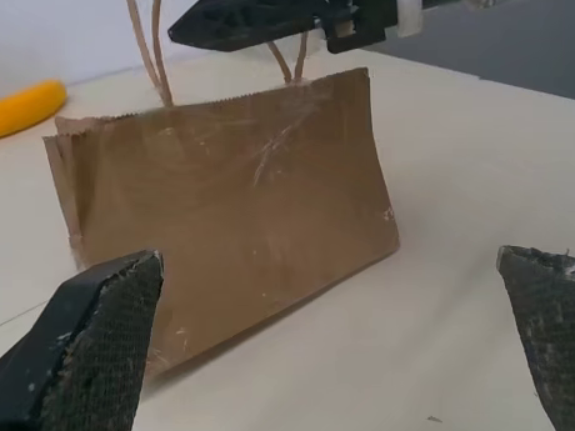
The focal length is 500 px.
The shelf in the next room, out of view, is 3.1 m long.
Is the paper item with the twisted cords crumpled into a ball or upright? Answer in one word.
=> Upright
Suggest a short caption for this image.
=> Brown paper bag near robot grippers
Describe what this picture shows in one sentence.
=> A brown paper bag with twisted handles stands on a pale surface, with black gripper parts around it and a yellow-orange object at the left edge.
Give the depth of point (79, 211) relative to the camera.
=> approximately 0.237 m
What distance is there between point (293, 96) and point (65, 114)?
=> approximately 0.430 m
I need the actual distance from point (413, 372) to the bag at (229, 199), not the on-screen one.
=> approximately 0.137 m
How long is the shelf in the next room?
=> 3.1 m
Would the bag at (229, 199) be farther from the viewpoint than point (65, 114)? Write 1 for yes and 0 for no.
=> 0
